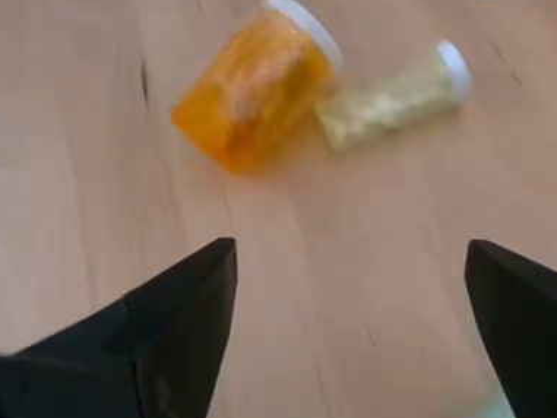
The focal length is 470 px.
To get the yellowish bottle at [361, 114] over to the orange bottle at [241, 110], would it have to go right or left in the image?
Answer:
left
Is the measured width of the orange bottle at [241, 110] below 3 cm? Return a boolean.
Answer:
false
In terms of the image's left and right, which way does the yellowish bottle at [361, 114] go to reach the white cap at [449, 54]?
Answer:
right
